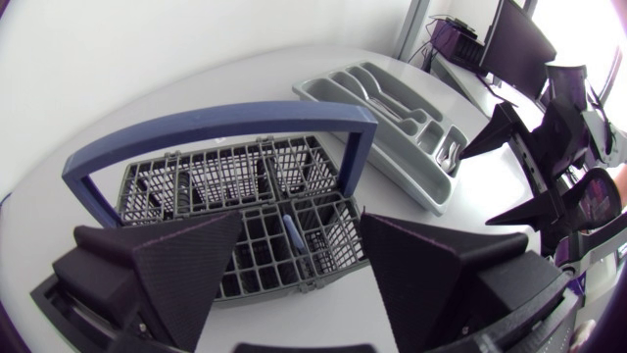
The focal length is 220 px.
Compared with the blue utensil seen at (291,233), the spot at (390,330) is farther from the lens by 0.045 m.
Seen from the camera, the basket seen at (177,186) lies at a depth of 0.179 m.
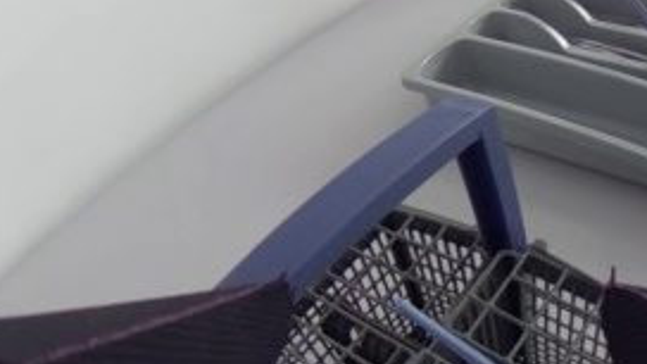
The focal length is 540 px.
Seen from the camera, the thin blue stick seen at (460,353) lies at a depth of 0.175 m.
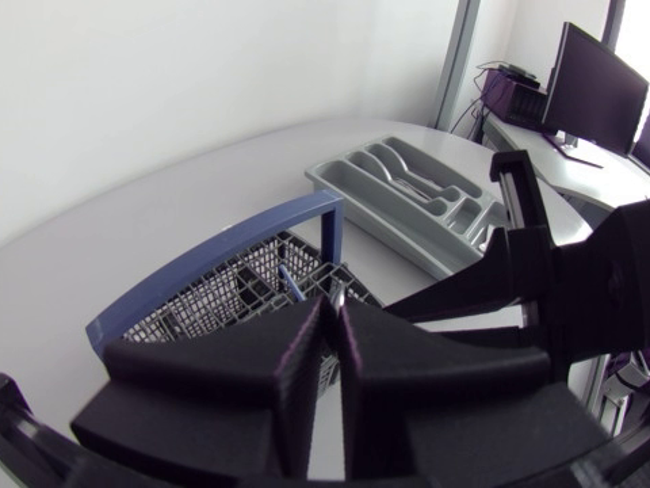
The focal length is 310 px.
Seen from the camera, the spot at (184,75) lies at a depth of 0.520 m.
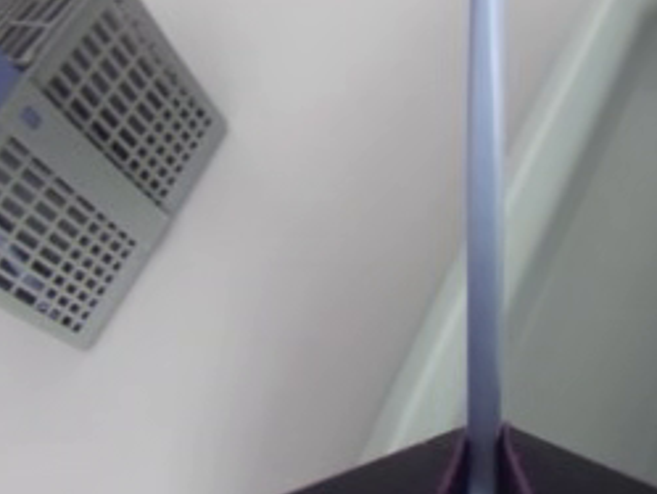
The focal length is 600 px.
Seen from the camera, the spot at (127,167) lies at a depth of 0.268 m.
